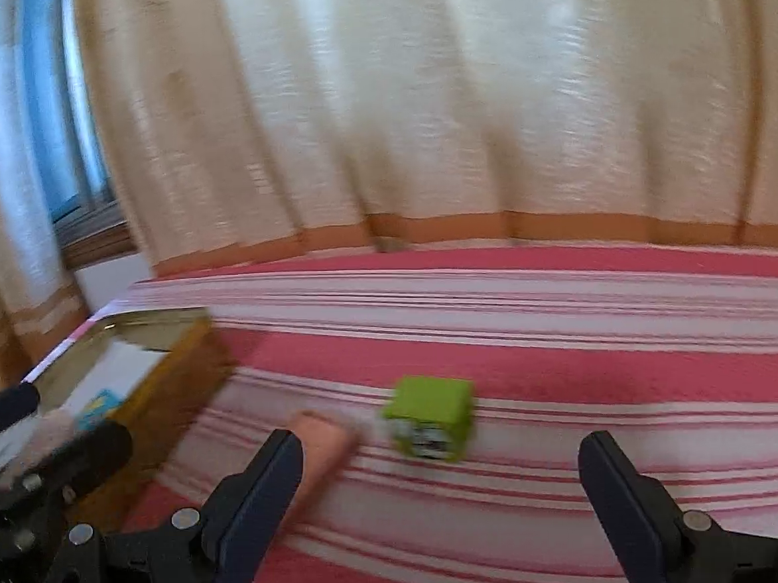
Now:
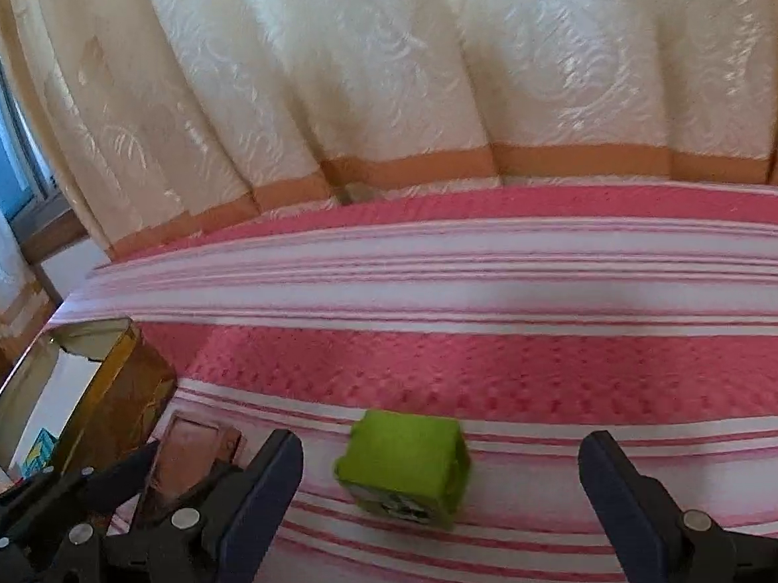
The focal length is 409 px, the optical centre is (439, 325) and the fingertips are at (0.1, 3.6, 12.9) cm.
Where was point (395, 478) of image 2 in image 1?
[425, 414]
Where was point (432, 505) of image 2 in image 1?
[454, 433]
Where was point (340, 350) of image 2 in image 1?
[379, 351]
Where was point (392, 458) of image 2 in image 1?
[423, 402]
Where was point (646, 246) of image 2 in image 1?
[629, 291]
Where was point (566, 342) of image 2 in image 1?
[562, 352]
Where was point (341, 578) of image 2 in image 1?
[374, 498]
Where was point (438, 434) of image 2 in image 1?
[461, 387]
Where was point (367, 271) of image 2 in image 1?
[402, 300]
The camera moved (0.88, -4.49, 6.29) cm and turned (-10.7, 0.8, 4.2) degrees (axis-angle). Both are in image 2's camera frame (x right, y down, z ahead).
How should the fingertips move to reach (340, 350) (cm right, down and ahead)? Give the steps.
Match in image 1: (379, 351)
Lens distortion: small
With the camera's turn undone = (379, 351) rotated by (10.7, -0.8, -4.2) degrees = (372, 279)
Shift in y = 279 - 350 = -71 px
Pixels from centre = 279 - 325 = -46 px
Depth = (focal length × move down - pixels from centre × move ahead) / shift = (409 × (-4.49) - (-46) × 6.29) / (-71) = (-1836.41 - (-289.34)) / (-71) = -1547.07 / (-71) = 21.8 cm
Right of the camera = (x - centre x) × depth / focal length = (340 - 439) × 21.8 / 409 = -5.3 cm
Down from the camera = (y - centre y) × depth / focal length = (350 - 325) × 21.8 / 409 = 1.3 cm
From the fingertips = (right, down, depth) - fingertips = (-5.3, 1.3, 21.8) - (0.1, 3.6, 12.9) = (-5.4, -2.3, 8.9) cm
If I closed now, would that point be between the fingertips? no
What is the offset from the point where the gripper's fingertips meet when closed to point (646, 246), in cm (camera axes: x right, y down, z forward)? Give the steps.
Match in image 1: (629, 291)
Lens distortion: too large to triangulate
Estimated depth ≈ 23.3 cm
Right of the camera ≈ 13.2 cm
Down from the camera ≈ -5.0 cm
From the fingertips = (right, down, depth) - fingertips = (13.2, -5.0, 23.3) - (0.1, 3.6, 12.9) = (13.1, -8.6, 10.4) cm
If I closed now, would that point be between the fingertips? no
